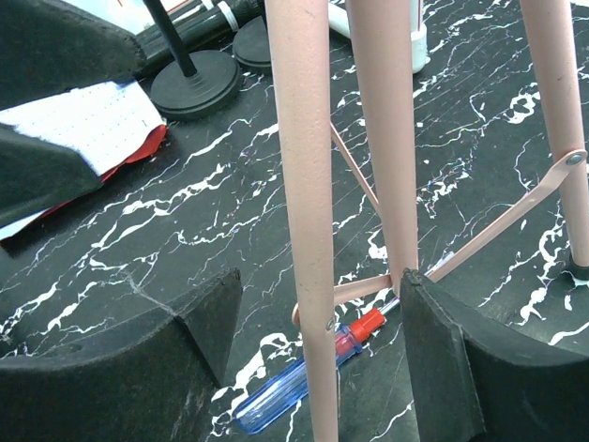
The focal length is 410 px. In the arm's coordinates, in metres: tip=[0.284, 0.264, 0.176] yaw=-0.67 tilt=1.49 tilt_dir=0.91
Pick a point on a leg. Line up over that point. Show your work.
Leg: pixel (292, 74)
Going straight down, the gripper lands at: (316, 277)
Gap right in the image: about 0.011 m, ignoring height (the point only appears left of the landing spot because of the viewpoint)
Gap up in the image: about 0.011 m
Image right, in the arm's axes = (cos(yaw), sin(yaw)) = (cos(-0.67), sin(-0.67)) = (0.784, -0.621)
Image up, in the arm's axes = (-sin(yaw), cos(yaw)) = (0.621, 0.784)
Move = gap right * image right + gap up * image up = 0.011 * (0.784, -0.621) + 0.011 * (0.621, 0.784) = (0.015, 0.002) m
Goal = tip + move = (0.284, 0.264) + (0.015, 0.002) = (0.299, 0.266) m
Distance to move = sqrt(0.015^2 + 0.002^2) = 0.015 m
Lined up to begin with (within 0.02 m)? 0.015 < 0.02, so yes
